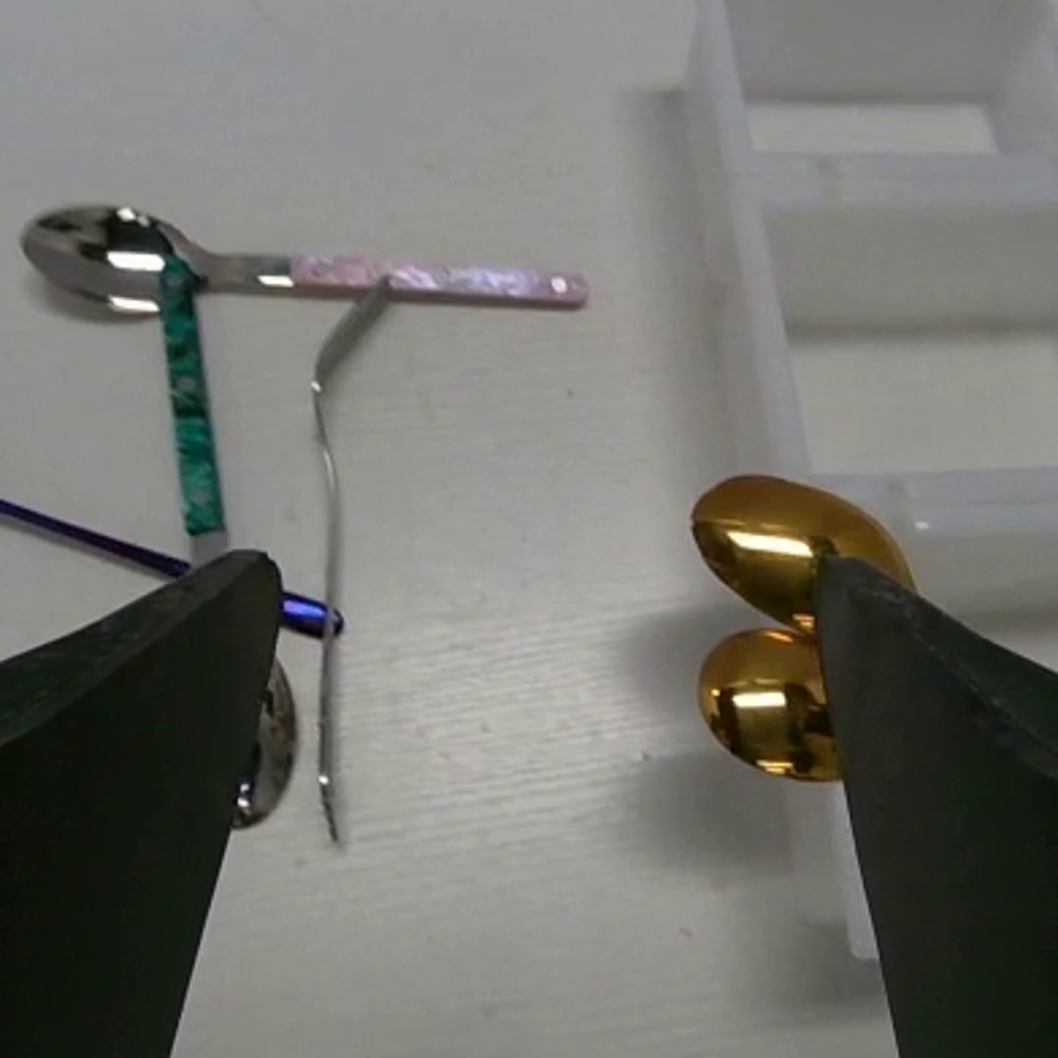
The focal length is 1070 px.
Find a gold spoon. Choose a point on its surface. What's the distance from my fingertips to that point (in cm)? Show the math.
Where the fingertips would meet: pixel (541, 579), depth ≈ 14.9 cm
Gold spoon: pixel (767, 531), depth ≈ 29.4 cm
Ahead = object depth - fingertip depth = 29.4 - 14.9 = 14.5 cm
Right of the fingertips ≈ 5.7 cm
Down from the fingertips ≈ 0.3 cm
Straight-line distance = sqrt(ahead^2 + right^2 + down^2) = sqrt(14.5^2 + 5.7^2 + 0.3^2) = 15.6 cm
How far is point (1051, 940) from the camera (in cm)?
7.5
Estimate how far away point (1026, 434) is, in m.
0.419
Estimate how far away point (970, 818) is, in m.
0.091
